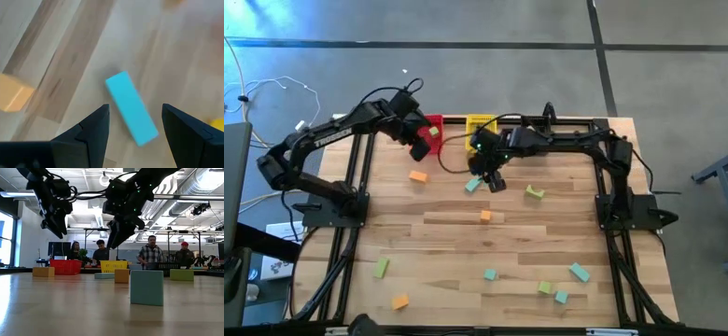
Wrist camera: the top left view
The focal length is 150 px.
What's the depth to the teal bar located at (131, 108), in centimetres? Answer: 18.2 cm
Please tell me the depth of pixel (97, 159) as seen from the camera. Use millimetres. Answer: 75 mm
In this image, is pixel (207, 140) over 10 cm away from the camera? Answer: No
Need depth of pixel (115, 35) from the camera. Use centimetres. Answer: 20.6 cm
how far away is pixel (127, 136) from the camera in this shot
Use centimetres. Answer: 19.3 cm
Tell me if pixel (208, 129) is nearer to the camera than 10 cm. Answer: Yes
